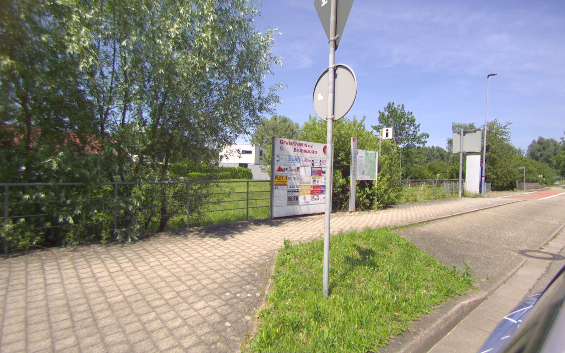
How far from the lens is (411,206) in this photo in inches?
447

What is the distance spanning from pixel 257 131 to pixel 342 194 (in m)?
4.52

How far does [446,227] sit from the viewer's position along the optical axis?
25.9ft

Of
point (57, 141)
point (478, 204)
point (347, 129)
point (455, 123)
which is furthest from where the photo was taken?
point (455, 123)

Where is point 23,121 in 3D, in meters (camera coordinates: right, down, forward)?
(-4.40, -0.86, 5.03)

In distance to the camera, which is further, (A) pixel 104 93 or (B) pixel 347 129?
(B) pixel 347 129

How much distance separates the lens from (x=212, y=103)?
6.39 m

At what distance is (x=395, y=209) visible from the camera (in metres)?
10.6

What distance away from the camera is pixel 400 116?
47.4 m

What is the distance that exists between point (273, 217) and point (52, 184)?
4.71m

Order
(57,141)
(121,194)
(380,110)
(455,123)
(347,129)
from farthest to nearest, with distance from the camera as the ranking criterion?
(455,123) → (380,110) → (347,129) → (121,194) → (57,141)

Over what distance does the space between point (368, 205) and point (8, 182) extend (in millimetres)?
9686

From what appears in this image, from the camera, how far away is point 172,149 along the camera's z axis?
6.40 meters

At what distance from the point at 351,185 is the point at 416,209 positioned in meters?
3.00

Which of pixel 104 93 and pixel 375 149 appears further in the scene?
pixel 375 149

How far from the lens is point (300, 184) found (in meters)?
8.30

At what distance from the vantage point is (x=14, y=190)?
16.7 ft

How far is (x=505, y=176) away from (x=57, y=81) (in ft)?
152

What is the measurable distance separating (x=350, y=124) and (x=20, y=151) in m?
9.81

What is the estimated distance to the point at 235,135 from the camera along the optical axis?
833 centimetres

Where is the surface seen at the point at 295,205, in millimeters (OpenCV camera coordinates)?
(479, 864, 8201)

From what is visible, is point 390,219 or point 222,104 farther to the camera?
point 390,219

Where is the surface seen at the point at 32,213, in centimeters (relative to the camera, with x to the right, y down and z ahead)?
(-393, 62, 467)
